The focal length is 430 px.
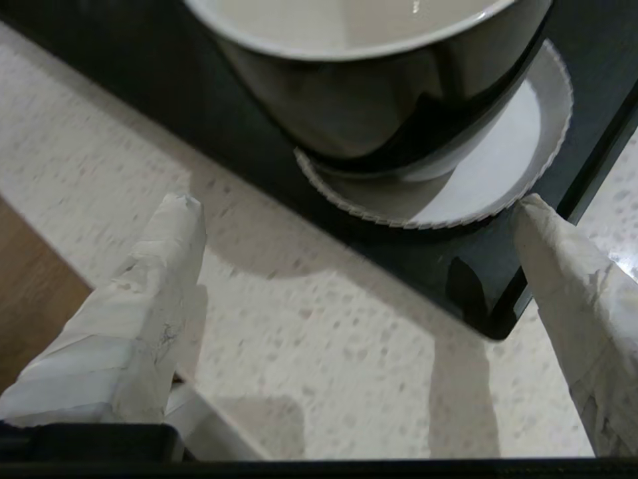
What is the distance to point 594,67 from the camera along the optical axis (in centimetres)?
17.0

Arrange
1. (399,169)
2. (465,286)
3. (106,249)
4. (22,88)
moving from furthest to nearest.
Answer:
(22,88) > (106,249) > (465,286) > (399,169)

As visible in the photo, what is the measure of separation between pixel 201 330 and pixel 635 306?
0.15 metres

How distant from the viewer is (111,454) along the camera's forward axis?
0.06 meters

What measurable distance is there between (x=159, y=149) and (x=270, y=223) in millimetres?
76

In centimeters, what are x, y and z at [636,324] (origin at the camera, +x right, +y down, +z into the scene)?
(5.5, 1.5, 7.2)

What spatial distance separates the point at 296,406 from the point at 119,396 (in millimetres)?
105

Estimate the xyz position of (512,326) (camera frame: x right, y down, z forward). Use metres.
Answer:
(0.063, 0.028, 0.137)

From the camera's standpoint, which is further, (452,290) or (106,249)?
(106,249)

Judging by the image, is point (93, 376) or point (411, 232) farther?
point (411, 232)

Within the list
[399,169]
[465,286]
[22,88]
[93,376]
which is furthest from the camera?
[22,88]

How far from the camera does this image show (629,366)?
0.226 feet

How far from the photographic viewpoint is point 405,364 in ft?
0.51

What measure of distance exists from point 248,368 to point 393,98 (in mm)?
122

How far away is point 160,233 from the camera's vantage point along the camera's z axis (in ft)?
0.32

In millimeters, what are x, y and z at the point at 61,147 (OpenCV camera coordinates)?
(-140, -50, 233)

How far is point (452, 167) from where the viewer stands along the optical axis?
0.485 ft

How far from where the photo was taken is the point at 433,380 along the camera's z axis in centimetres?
15.3

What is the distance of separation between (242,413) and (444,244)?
102 mm

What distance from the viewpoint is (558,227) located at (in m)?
0.10

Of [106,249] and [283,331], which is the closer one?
[283,331]

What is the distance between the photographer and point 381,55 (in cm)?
7.8

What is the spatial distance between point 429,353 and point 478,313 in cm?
2.3
